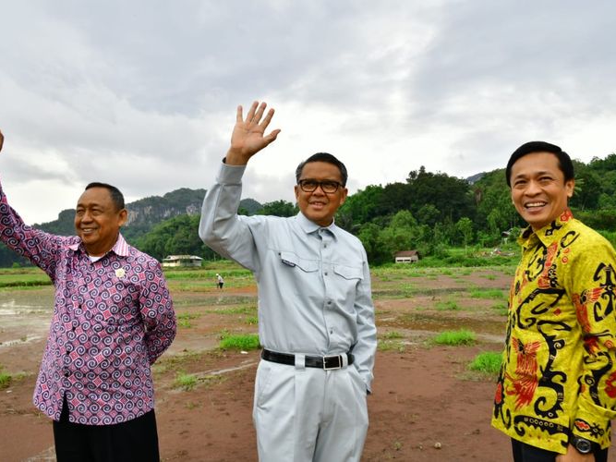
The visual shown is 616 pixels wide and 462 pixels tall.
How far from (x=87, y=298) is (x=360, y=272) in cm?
144

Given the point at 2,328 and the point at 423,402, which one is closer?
the point at 423,402

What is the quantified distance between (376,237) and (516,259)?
14309 mm

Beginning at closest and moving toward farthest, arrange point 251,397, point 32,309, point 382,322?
point 251,397
point 382,322
point 32,309

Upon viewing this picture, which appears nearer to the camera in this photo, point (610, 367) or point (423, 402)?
point (610, 367)

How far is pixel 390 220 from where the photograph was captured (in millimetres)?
72968

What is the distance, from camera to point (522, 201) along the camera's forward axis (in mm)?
2104

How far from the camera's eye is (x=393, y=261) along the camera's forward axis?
4943 centimetres

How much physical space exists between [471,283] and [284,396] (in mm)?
23774

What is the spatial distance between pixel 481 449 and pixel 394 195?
73953mm

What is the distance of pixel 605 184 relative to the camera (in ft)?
212

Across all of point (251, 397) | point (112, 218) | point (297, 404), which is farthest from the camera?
point (251, 397)

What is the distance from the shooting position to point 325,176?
2.37 meters

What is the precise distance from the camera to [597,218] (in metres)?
44.5

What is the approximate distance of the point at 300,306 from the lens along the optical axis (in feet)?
7.42

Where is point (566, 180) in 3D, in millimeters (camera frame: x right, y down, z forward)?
(1111, -216, 2071)

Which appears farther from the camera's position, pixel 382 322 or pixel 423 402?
pixel 382 322

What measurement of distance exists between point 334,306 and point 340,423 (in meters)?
0.53

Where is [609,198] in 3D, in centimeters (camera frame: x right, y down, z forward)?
(3640, -396, 5839)

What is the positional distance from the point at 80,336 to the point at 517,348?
2.10 meters

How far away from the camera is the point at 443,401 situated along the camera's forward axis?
222 inches

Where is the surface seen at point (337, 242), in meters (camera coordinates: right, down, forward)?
(0.15, 0.06, 2.50)

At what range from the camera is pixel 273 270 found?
2.33 m
